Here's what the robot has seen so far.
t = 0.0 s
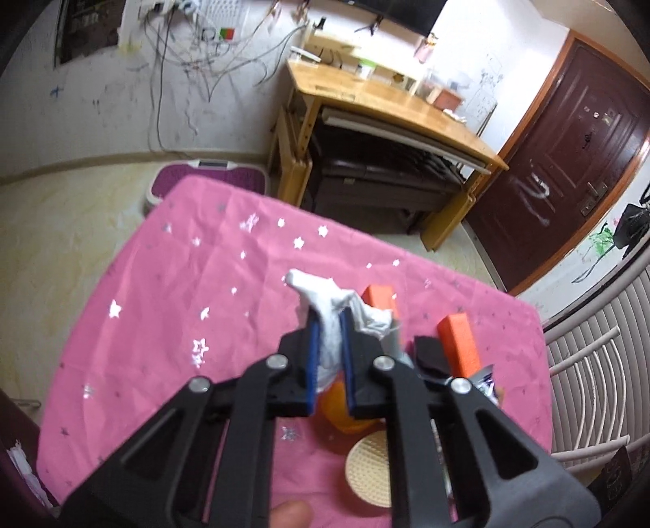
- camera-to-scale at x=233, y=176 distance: 47 inches.
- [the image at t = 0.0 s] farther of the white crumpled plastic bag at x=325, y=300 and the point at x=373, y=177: The point at x=373, y=177.
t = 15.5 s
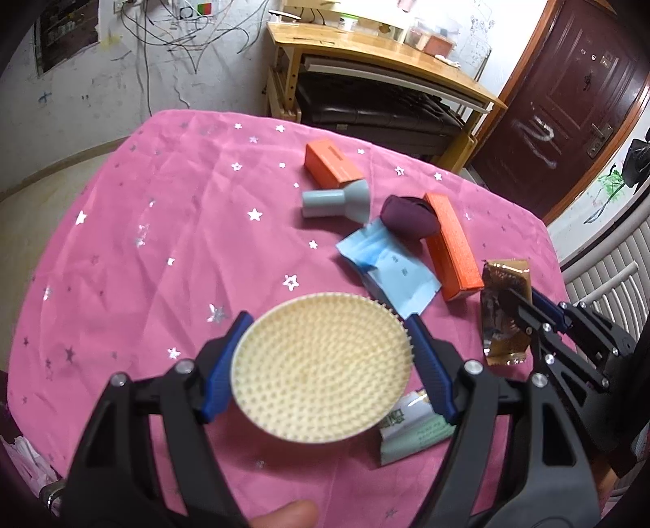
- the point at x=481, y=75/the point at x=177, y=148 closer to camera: The point at x=177, y=148.
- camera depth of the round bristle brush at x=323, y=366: 4 inches.
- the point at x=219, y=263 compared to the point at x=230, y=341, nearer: The point at x=230, y=341.
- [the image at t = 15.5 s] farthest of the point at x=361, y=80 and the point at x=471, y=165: The point at x=471, y=165.
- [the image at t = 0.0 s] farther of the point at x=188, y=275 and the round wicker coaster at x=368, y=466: The point at x=188, y=275.
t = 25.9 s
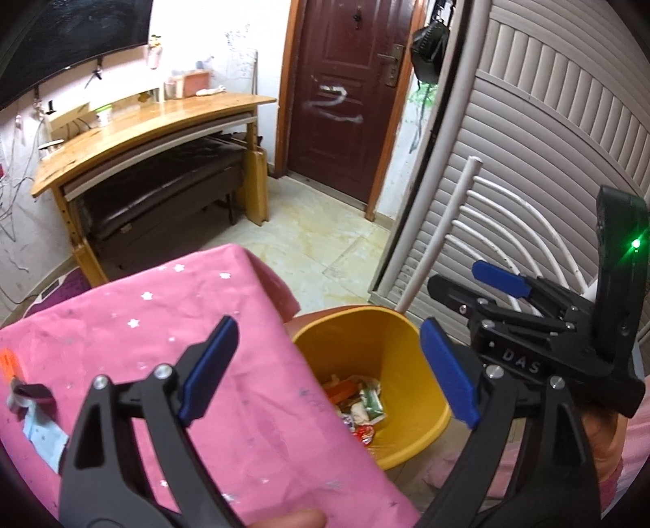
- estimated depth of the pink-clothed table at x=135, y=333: 7 inches.
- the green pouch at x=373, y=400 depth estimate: 17 inches.
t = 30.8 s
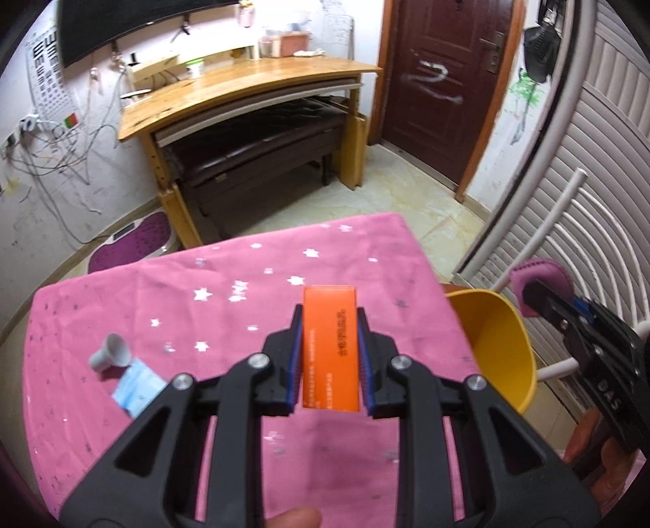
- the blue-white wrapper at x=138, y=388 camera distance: 6 inches.
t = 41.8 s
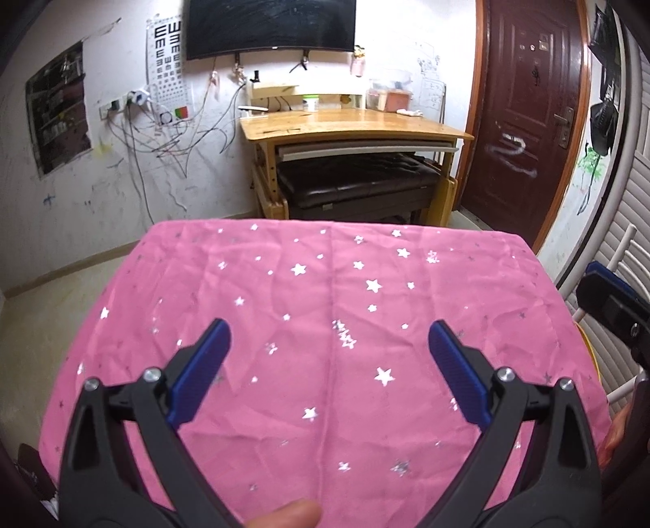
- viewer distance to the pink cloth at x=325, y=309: 9 inches.
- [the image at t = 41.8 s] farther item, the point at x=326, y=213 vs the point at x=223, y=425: The point at x=326, y=213.
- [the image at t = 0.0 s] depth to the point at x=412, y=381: 3 inches.
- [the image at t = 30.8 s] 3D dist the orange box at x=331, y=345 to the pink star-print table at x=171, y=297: 7 inches.
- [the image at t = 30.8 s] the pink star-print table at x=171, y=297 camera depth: 8 inches.
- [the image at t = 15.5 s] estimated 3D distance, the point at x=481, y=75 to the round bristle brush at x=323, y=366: 86 inches.
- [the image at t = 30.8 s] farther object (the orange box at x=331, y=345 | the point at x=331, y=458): The point at x=331, y=458.
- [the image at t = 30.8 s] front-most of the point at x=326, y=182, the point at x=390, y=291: The point at x=390, y=291.
